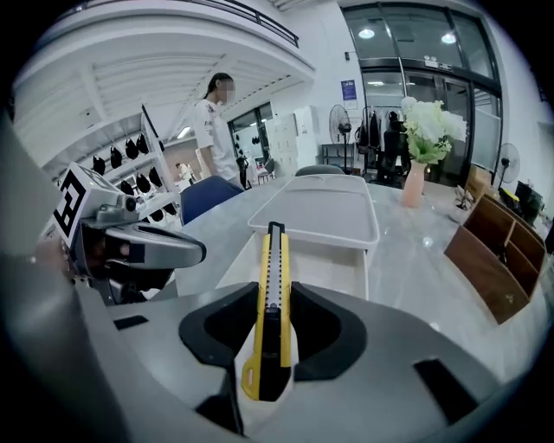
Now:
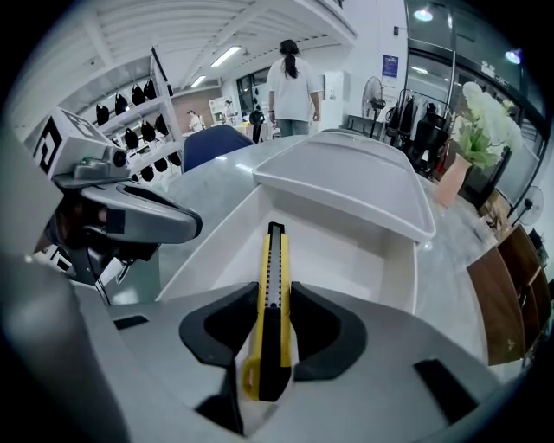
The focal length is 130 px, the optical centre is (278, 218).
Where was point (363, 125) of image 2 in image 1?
[337, 150]
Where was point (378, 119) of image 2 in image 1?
[349, 141]
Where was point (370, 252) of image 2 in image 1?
[344, 264]
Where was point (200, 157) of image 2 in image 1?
[197, 208]
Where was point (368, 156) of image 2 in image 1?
[330, 193]
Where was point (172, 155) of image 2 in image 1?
[167, 206]
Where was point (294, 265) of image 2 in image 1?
hidden
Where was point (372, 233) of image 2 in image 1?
[343, 250]
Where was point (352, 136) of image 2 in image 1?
[320, 176]
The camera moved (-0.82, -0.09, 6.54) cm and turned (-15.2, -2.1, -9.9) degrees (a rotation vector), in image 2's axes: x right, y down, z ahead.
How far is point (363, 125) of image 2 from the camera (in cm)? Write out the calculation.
Match in image 1: (337, 150)
Lens distortion: too large to triangulate
Depth ~ 206.0 cm
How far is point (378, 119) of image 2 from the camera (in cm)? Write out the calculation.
Match in image 1: (349, 141)
Lens distortion: too large to triangulate
Depth ~ 183.8 cm
